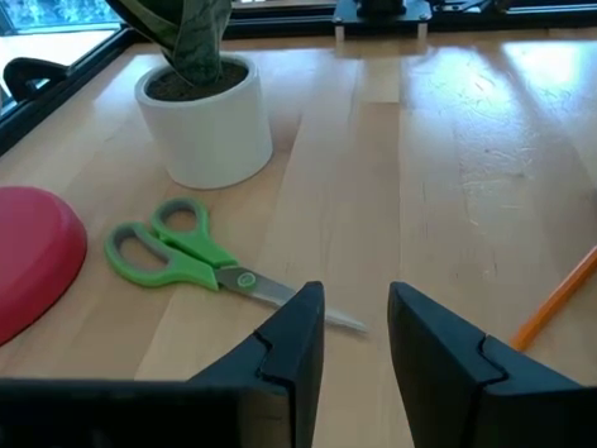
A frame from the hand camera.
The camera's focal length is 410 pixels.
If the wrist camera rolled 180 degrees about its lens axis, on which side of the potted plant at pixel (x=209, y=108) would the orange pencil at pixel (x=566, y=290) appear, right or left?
Left
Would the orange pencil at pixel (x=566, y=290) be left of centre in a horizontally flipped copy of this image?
Yes
